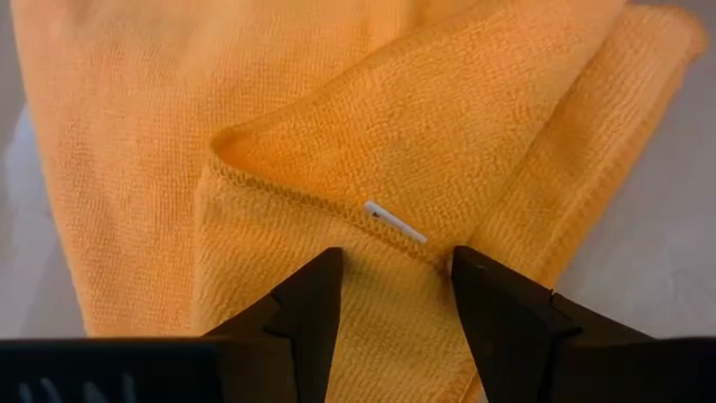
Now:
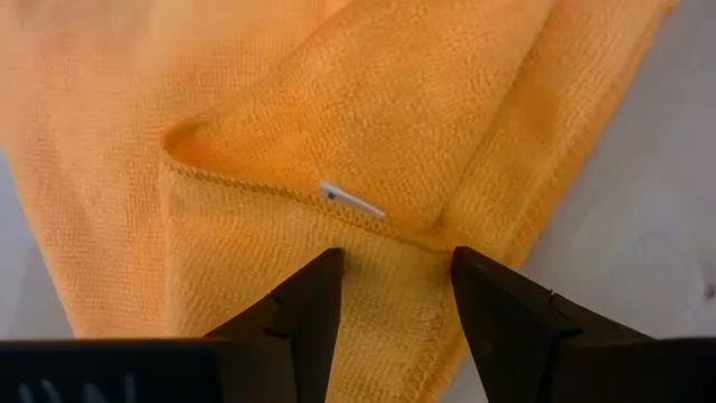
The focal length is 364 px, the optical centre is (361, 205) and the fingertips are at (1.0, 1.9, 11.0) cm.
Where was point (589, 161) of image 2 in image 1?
[619, 197]
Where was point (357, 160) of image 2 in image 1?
[396, 179]
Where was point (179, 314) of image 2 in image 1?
[209, 325]
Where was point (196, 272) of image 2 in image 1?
[229, 285]
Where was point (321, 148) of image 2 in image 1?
[361, 164]
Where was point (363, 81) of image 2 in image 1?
[409, 104]
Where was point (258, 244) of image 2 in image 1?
[293, 261]
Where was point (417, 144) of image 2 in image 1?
[457, 168]
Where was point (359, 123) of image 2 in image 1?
[402, 143]
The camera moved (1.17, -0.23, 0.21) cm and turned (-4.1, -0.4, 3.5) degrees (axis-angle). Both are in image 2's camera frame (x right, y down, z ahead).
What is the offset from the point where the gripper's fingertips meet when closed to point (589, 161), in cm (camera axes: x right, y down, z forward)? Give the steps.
Match in image 1: (619, 197)
Lens distortion: small
Corrected for the turn = (619, 197) rotated by (4.1, 0.4, -3.5) degrees = (623, 155)
Disparity in x = 623 - 589 = 34 px
Pixels from centre = 623 - 361 = 262 px
Depth = (focal length * move right - pixels from centre * move ahead) / disparity = (364 * 1.17 - 262 * 0.21) / 34 = (425.88 - 55.02) / 34 = 370.86 / 34 = 10.9 cm
Right of the camera = (x - centre x) * depth / focal length = (589 - 361) * 10.9 / 364 = 6.8 cm
Down from the camera = (y - centre y) * depth / focal length = (161 - 205) * 10.9 / 364 = -1.3 cm
From the fingertips = (right, down, depth) - fingertips = (6.8, -1.3, 10.9) - (1.0, 1.9, 11.0) = (5.8, -3.2, -0.1) cm
If I closed now, would that point be between the fingertips? no
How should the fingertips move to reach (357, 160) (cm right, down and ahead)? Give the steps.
Match in image 1: (396, 179)
Lens distortion: small
Corrected for the turn = (396, 179) rotated by (4.1, 0.4, -3.5) degrees = (396, 150)
Disparity in x = 396 - 357 = 39 px
Pixels from centre = 396 - 361 = 35 px
Depth = (focal length * move right - pixels from centre * move ahead) / disparity = (364 * 1.17 - 35 * 0.21) / 39 = (425.88 - 7.35) / 39 = 418.53 / 39 = 10.7 cm
Right of the camera = (x - centre x) * depth / focal length = (357 - 361) * 10.7 / 364 = -0.1 cm
Down from the camera = (y - centre y) * depth / focal length = (160 - 205) * 10.7 / 364 = -1.3 cm
From the fingertips = (right, down, depth) - fingertips = (-0.1, -1.3, 10.7) - (1.0, 1.9, 11.0) = (-1.1, -3.2, -0.3) cm
If I closed now, would that point be between the fingertips? no
